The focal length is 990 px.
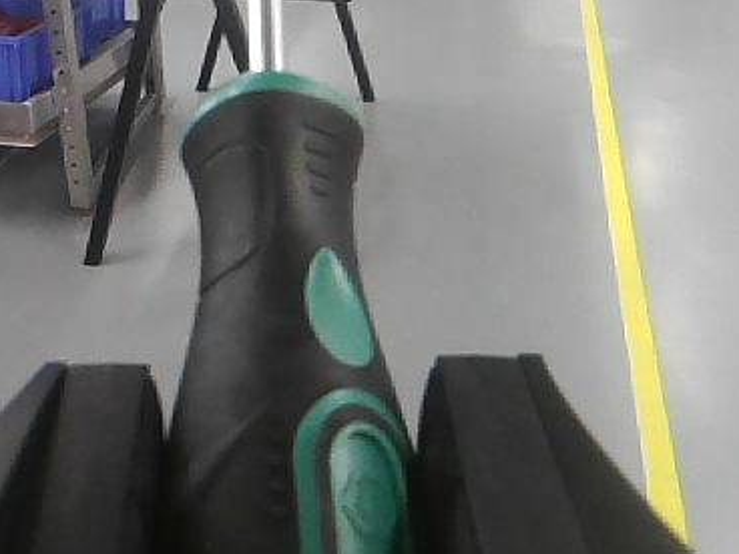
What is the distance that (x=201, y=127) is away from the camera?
13.3 centimetres

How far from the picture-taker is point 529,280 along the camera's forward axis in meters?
2.17

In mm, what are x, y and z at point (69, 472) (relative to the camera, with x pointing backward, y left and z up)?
(-91, 27, -18)

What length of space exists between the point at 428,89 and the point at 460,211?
0.74 metres

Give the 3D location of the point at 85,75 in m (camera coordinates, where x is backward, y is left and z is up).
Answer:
(-2.330, 0.688, 0.487)

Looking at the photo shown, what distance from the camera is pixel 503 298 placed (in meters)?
2.12

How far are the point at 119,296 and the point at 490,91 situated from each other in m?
1.44

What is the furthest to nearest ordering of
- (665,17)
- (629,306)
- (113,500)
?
(665,17)
(629,306)
(113,500)

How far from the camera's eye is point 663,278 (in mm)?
2199

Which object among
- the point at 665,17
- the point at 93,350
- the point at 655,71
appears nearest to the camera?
the point at 93,350

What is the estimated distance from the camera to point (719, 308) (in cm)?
212.1

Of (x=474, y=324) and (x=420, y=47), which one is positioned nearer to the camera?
(x=474, y=324)

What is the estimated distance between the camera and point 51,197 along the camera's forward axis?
2412mm

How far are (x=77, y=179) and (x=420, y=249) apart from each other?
0.83 m

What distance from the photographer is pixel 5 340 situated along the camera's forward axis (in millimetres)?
1947

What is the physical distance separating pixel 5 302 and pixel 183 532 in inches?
82.51

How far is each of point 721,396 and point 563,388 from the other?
280mm

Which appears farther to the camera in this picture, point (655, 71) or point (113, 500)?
point (655, 71)

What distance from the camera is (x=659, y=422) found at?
5.980ft

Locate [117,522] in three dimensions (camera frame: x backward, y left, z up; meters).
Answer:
(-0.085, 0.021, -0.021)

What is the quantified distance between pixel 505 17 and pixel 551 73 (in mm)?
536

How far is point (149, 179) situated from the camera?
2501 mm

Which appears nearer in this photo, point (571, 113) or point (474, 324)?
point (474, 324)
